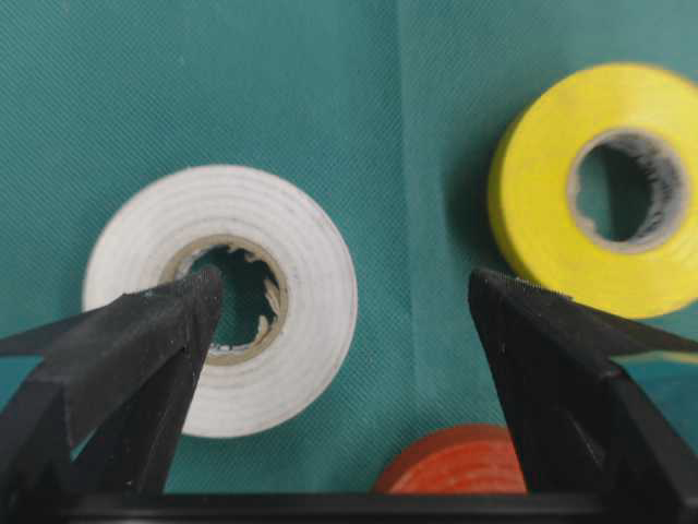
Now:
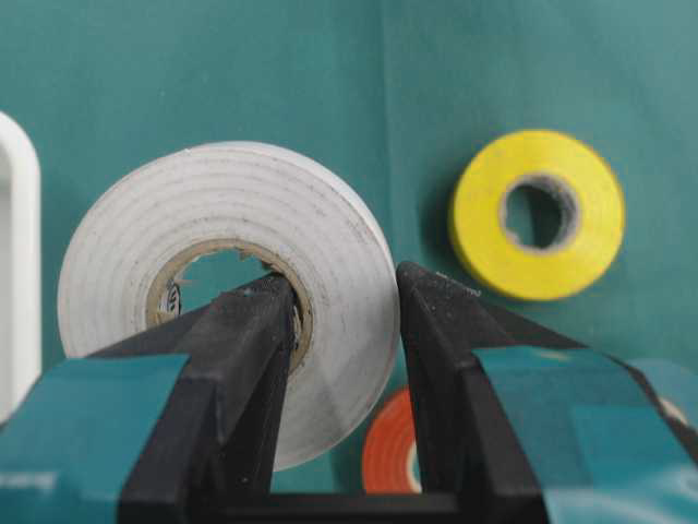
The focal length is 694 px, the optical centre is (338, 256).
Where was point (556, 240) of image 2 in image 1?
[646, 230]
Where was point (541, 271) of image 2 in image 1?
[627, 276]
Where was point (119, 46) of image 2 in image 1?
out of view
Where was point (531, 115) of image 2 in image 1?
[611, 42]
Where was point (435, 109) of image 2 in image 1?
[471, 32]
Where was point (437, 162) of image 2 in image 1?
[473, 110]
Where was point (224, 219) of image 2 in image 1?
moved
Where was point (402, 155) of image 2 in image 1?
[422, 100]
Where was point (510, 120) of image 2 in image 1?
[581, 50]
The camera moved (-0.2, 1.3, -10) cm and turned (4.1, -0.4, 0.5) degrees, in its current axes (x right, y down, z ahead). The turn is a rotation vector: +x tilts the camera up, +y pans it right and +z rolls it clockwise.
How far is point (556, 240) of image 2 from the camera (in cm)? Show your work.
Match in image 1: (646, 230)
Lens distortion: small
Corrected for the turn = (646, 230) rotated by (-4.1, 0.4, -0.5) degrees = (652, 277)
Parallax in x = 652 - 556 = 96 px
Pixels from centre = 652 - 338 = 314 px
Depth = (focal length · move right - pixels from centre · move ahead) / parallax = (694 · (-0.2) - 314 · (-10)) / 96 = (-138.8 - (-3140)) / 96 = 3001.2 / 96 = 31.3 cm
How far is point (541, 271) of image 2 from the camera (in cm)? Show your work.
Match in image 1: (627, 276)
Lens distortion: small
Corrected for the turn = (627, 276) rotated by (-4.1, 0.4, -0.5) degrees = (634, 323)
Parallax in x = 634 - 541 = 93 px
Pixels from centre = 634 - 338 = 296 px
Depth = (focal length · move right - pixels from centre · move ahead) / parallax = (694 · (-0.2) - 296 · (-10)) / 93 = (-138.8 - (-2960)) / 93 = 2821.2 / 93 = 30.3 cm
